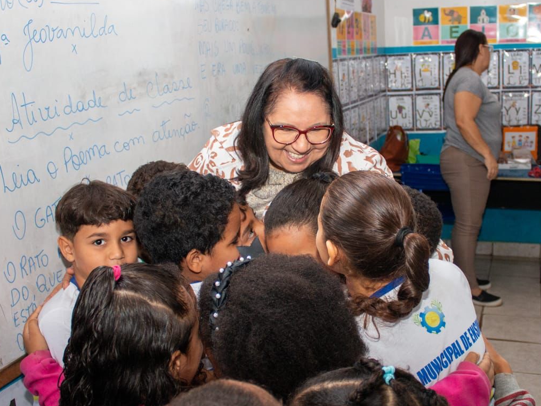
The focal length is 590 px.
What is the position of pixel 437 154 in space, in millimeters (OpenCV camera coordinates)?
(1385, -398, 4812)

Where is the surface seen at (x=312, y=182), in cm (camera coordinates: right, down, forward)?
(10, -5, 140)

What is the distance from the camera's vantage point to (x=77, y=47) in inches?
62.3

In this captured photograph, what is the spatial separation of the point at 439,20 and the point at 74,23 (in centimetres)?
367

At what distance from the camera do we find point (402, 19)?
186 inches

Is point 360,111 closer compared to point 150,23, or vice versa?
point 150,23

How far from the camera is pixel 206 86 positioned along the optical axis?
7.54 ft

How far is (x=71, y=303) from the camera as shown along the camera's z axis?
1401 millimetres

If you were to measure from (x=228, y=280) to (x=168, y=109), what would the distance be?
3.70 feet

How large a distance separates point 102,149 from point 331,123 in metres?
0.66

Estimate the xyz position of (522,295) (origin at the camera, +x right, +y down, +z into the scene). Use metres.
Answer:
(1.76, 0.65, 4.02)

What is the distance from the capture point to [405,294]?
41.5 inches

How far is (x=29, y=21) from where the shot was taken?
1.43m

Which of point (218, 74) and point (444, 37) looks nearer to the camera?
point (218, 74)

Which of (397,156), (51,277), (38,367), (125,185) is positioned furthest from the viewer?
(397,156)

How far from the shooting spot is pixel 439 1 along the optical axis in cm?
456

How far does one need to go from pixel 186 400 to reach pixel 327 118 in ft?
3.27

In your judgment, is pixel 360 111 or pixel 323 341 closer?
pixel 323 341

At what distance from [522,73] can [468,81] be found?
4.07 ft

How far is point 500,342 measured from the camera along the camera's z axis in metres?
3.39

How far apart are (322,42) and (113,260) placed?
2380 millimetres

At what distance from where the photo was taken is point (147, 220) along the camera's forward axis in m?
1.37

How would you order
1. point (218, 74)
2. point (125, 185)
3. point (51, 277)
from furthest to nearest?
point (218, 74)
point (125, 185)
point (51, 277)
